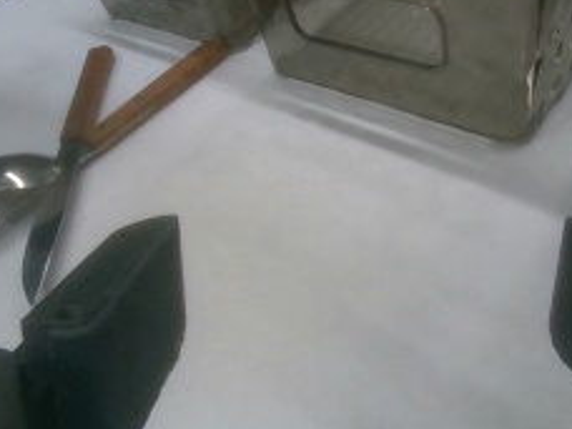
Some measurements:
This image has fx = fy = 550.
Checking point (26,377) against point (176,385), the one with less depth is point (26,377).
Measured from the camera, the closer of point (21,377) and point (317,349) is point (21,377).
Point (86,224) sits 10.5 inches from the camera.
The depth of point (48,91) is 14.3 inches.
From the viewpoint of this photo, point (211,362) is 7.9 inches away.
